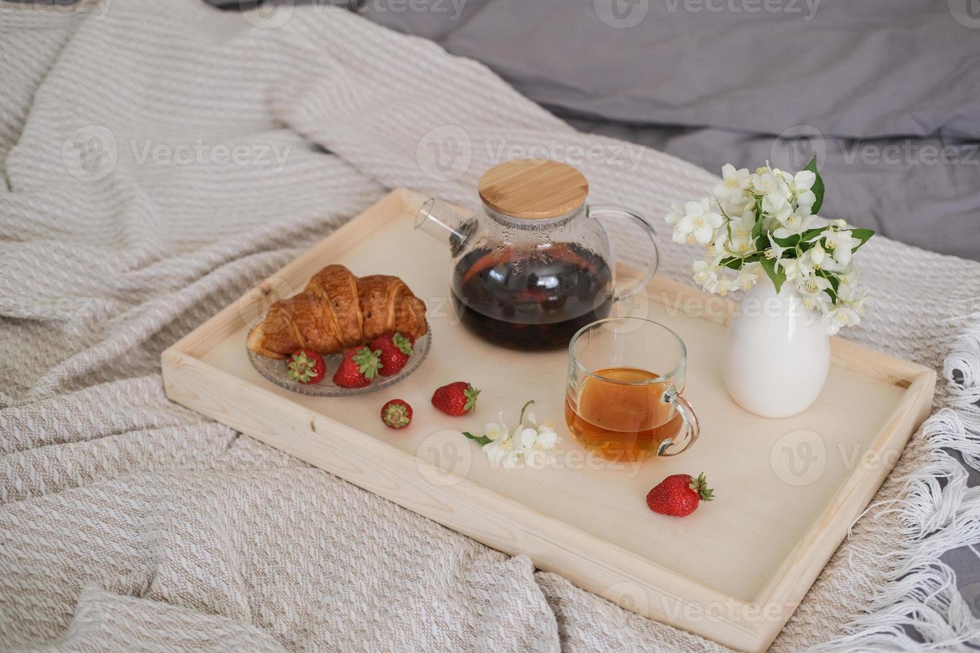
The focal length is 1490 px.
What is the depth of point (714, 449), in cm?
115.4
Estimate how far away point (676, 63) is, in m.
1.529
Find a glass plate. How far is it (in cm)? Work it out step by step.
Position in the image: (331, 366)
Opposite edges: (261, 374), (421, 362)
Apparent size = √((421 − 261)² + (374 − 362)²) = 160 px
Real size ≈ 13.1 cm
Depth = focal length × real size / apparent size = 1490 × 13.1 / 160 = 122.0 cm
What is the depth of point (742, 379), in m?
1.172
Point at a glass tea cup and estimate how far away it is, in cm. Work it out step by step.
Position in the image: (629, 390)
Opposite edges: (604, 319), (653, 456)
Apparent size = √((653 − 604)² + (456 − 319)²) = 145 px
Real size ≈ 11.0 cm
Depth = focal length × real size / apparent size = 1490 × 11.0 / 145 = 113.0 cm
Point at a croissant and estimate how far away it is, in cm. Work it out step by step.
Position in the image: (338, 314)
Opposite edges: (248, 336), (419, 298)
Apparent size = √((419 − 248)² + (336 − 298)²) = 175 px
Real size ≈ 14.3 cm
Depth = focal length × real size / apparent size = 1490 × 14.3 / 175 = 121.8 cm
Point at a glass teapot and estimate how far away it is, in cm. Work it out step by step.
Position in the image: (533, 254)
Opposite edges: (416, 217), (643, 286)
Apparent size = √((643 − 416)² + (286 − 217)²) = 237 px
Real size ≈ 19.3 cm
Depth = focal length × real size / apparent size = 1490 × 19.3 / 237 = 121.3 cm
